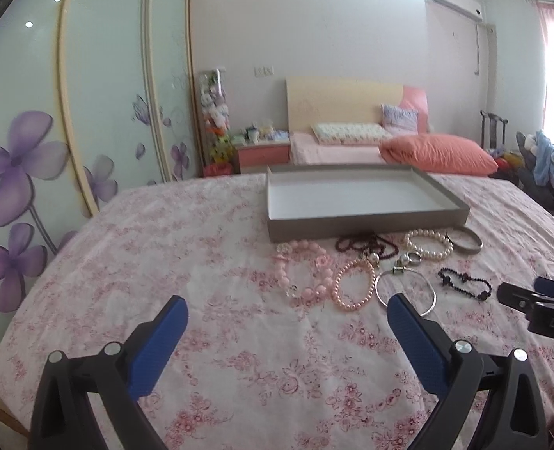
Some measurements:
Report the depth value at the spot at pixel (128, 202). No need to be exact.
about 472 millimetres
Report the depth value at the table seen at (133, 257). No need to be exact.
about 297 millimetres
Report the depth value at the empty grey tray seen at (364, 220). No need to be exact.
about 294 millimetres
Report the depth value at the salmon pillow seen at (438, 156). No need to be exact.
about 1063 millimetres
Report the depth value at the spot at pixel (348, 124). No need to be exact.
about 2010 millimetres
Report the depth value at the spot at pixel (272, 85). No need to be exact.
about 1974 millimetres
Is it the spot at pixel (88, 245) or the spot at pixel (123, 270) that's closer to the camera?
the spot at pixel (123, 270)
